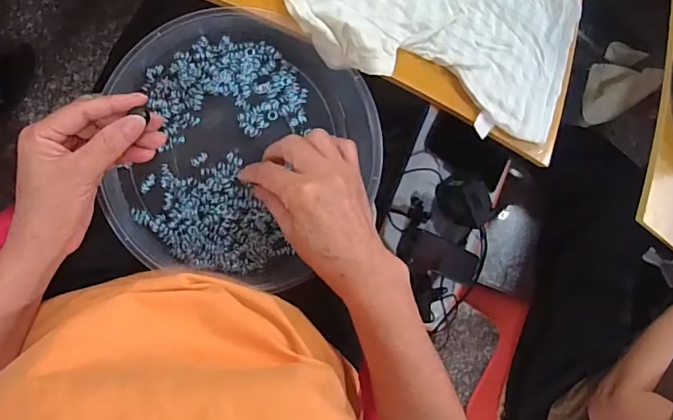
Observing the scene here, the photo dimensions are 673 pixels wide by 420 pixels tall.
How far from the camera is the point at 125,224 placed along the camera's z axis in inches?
15.48

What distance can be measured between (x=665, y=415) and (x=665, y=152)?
324 millimetres

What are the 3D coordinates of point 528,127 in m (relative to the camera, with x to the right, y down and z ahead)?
(0.200, -0.085, 0.496)

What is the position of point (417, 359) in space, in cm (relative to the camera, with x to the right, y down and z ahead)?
(6.8, 12.0, 39.7)

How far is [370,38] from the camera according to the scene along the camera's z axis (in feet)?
1.336

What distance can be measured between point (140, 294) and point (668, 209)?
2.050 ft

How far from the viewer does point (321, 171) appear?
0.382 m

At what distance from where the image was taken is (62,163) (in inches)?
11.46

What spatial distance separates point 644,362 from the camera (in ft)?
1.889

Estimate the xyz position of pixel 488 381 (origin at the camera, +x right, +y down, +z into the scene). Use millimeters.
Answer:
(269, 289, 817)

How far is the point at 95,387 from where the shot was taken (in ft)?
0.787

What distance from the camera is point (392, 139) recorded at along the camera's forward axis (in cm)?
77.5

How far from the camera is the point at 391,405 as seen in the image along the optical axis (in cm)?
40.3

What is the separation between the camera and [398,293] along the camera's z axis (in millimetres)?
396
